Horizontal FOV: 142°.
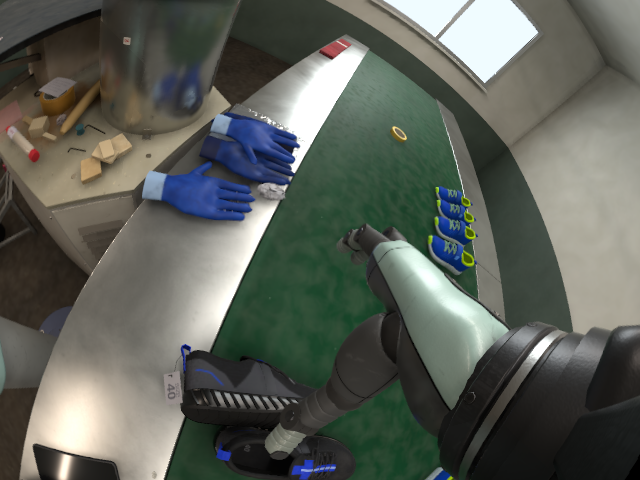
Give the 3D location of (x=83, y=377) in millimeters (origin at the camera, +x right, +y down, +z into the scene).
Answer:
(-356, 207, 229)

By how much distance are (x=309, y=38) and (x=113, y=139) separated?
272.8cm

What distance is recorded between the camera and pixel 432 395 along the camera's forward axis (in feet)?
0.199

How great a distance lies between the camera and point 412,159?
1.000m

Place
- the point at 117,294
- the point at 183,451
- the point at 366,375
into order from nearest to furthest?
1. the point at 366,375
2. the point at 183,451
3. the point at 117,294

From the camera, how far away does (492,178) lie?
262.2cm

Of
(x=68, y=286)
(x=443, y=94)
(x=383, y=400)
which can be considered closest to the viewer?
(x=383, y=400)

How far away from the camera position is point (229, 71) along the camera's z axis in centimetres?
194.2

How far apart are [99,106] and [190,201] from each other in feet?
1.380

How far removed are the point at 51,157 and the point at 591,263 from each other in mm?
2777

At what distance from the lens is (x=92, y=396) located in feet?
0.735

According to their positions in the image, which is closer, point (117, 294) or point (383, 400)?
point (117, 294)

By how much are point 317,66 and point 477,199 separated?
107.8cm

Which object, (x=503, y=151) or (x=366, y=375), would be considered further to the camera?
(x=503, y=151)

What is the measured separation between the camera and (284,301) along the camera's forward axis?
1.520 ft

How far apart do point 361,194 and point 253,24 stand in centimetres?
289.8

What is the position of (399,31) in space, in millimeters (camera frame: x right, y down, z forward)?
(815, -2137, 1941)

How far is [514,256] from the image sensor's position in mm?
1933

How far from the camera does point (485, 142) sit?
259.3cm

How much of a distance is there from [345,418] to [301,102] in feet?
2.975

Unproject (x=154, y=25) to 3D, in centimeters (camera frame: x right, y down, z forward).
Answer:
(-27.4, -35.5, 25.6)

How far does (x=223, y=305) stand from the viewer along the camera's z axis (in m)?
0.403

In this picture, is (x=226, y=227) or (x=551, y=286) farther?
(x=551, y=286)
